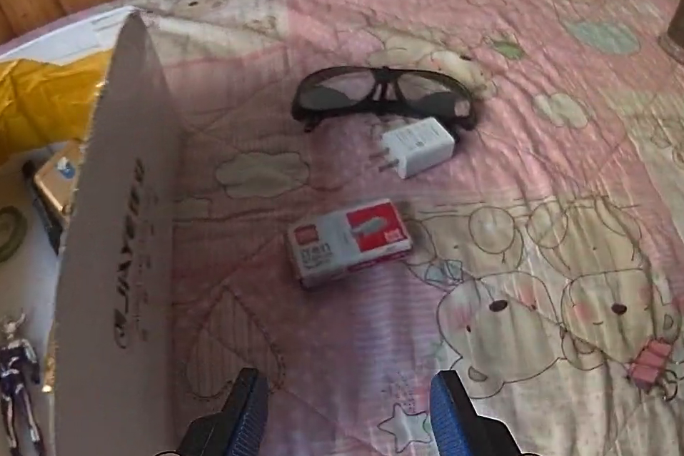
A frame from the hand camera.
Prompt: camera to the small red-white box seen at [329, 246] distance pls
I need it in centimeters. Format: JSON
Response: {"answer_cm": 25.8}

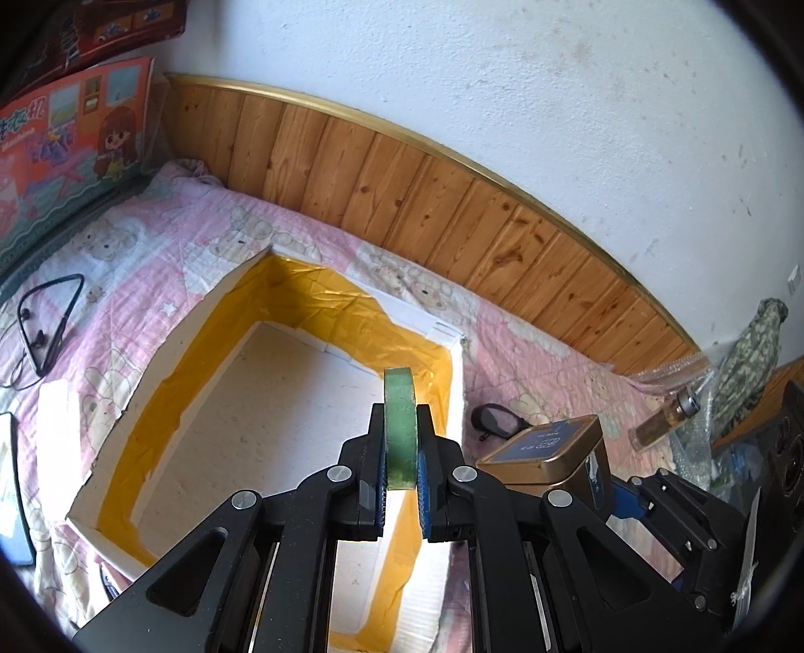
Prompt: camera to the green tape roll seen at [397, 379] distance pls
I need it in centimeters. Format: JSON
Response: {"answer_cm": 11.1}

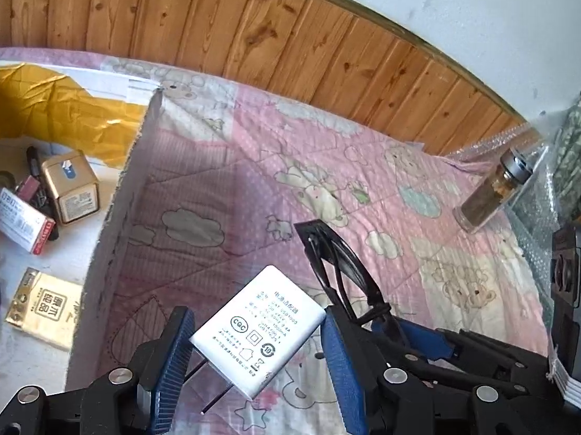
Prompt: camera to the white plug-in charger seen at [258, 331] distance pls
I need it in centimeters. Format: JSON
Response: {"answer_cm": 10.5}

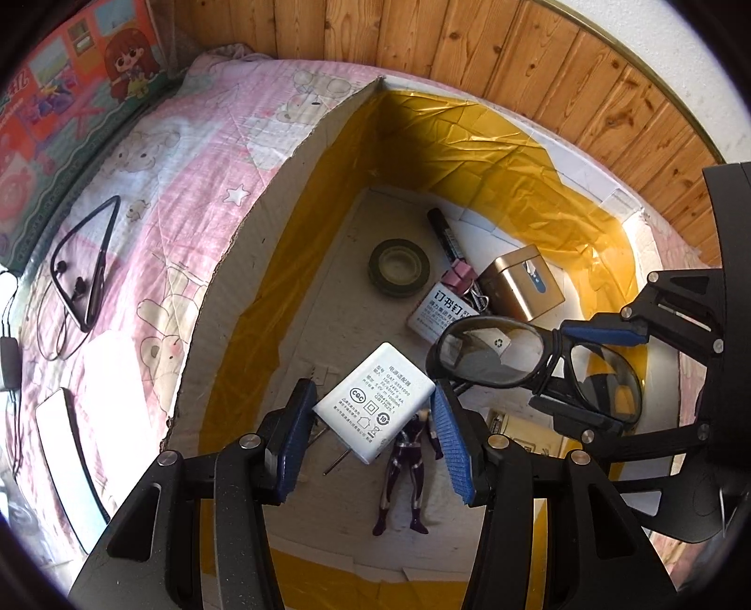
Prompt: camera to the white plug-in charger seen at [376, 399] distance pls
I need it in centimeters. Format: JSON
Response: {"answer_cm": 10.6}

